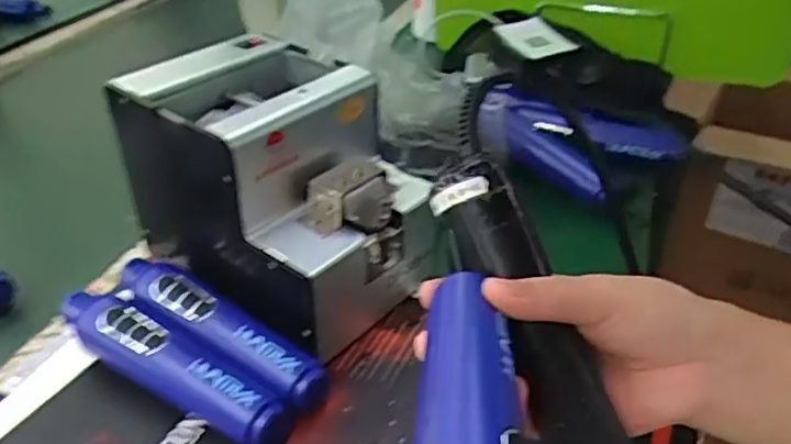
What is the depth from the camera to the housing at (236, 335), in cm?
42.3
